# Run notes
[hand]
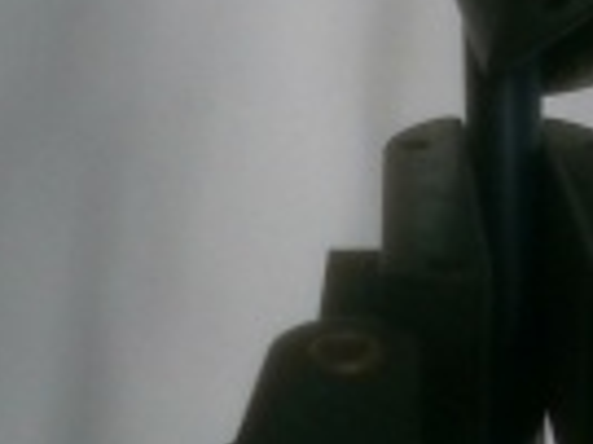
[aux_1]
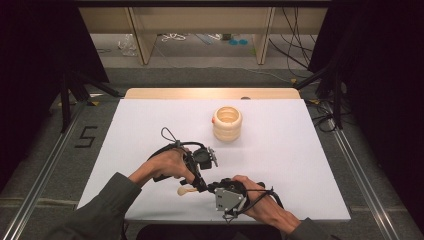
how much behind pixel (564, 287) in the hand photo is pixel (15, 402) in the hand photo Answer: Around 5.3cm, I think.
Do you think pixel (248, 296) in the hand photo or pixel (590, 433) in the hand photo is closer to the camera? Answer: That's pixel (590, 433) in the hand photo.
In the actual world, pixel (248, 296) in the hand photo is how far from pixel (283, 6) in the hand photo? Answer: Straight line: 5.2cm.
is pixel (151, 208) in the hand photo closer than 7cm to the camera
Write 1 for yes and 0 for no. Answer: 0
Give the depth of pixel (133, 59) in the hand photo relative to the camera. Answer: About 15.1cm.
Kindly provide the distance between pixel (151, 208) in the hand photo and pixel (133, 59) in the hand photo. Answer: I get 2.4cm.
